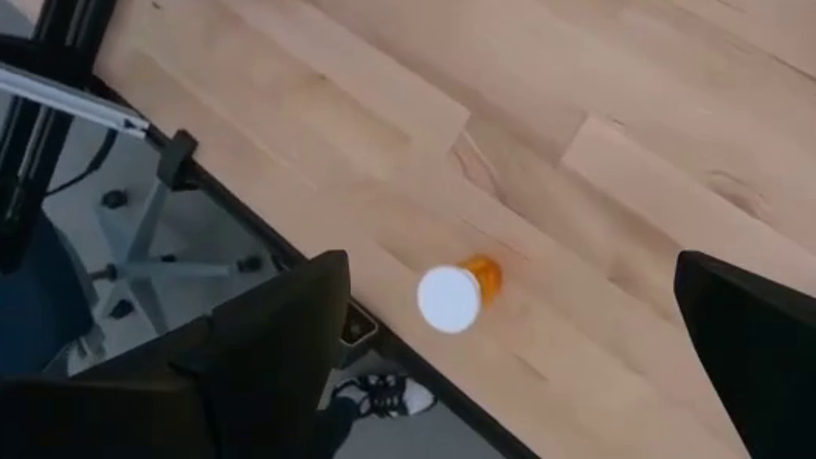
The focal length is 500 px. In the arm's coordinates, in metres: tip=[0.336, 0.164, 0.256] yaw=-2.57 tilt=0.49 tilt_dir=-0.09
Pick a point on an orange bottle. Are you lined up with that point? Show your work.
Orange bottle: at (456, 292)
Going straight down, the gripper lands at: (635, 187)
Error right in the picture ≈ -0.107 m
Error up in the picture ≈ -0.068 m
Picture right, in the arm's axes = (cos(yaw), sin(yaw)) = (cos(-2.57), sin(-2.57)) = (-0.841, -0.541)
Picture up, in the arm's axes = (-sin(yaw), cos(yaw)) = (0.541, -0.841)
Move = error right × picture right + error up × picture up = -0.107 × (-0.841, -0.541) + (-0.068) × (0.541, -0.841) = (0.053, 0.115) m
Target = tip + move = (0.336, 0.164) + (0.053, 0.115) = (0.389, 0.279) m
Distance to move = √(0.053² + 0.115²) = 0.127 m
Lined up (within 0.02 m)? 0.127 ≥ 0.02, so no
